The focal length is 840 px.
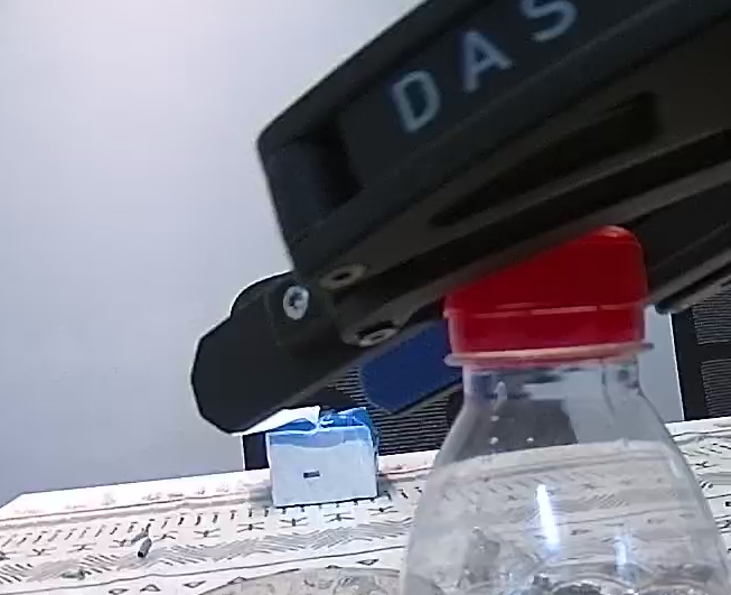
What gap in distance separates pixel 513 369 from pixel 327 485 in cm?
78.9

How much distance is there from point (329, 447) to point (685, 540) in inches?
31.20

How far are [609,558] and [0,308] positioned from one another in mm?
2195

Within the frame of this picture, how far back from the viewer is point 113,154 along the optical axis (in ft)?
6.967

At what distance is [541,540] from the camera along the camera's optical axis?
0.112 m

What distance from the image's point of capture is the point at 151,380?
6.783ft

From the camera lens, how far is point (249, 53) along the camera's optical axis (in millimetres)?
2172

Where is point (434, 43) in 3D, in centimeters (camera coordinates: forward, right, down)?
(8.2, 0.6, -2.6)

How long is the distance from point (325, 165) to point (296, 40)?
86.71 inches

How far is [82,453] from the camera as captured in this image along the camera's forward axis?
2.035m

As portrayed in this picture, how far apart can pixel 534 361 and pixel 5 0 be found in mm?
2461

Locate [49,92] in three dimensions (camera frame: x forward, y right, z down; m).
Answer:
(2.128, -0.878, -0.570)

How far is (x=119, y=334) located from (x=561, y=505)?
2070 millimetres

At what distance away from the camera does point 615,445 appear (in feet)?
0.386

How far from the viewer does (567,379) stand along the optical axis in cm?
12.1

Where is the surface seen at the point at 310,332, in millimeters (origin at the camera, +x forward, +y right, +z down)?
(133, -9, 5)

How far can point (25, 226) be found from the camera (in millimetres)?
2089

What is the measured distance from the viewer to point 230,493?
0.984m
